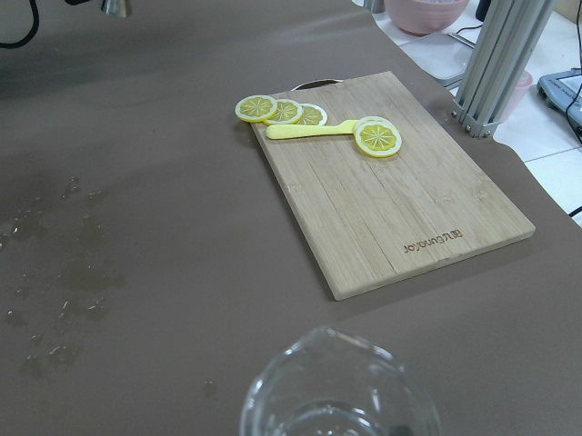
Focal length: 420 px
Give me the depth of the surface at (x=219, y=282). -> 43 cm
Depth reading at the surface at (x=55, y=40)? -> 72 cm
Tell me how far into the scene the surface at (x=42, y=76) sits, measured from the camera. -> 65 cm
From the camera's point of view, which is nearer: the surface at (x=145, y=22) or the surface at (x=416, y=369)? -> the surface at (x=416, y=369)
Distance from camera to the surface at (x=218, y=69): does it exceed 100 cm? Yes or no? -> no
How far does the surface at (x=107, y=401) lie from the point of view of this shot? -> 35 cm
How far do you reckon the surface at (x=42, y=76) is from the surface at (x=107, y=401)? -> 53 cm
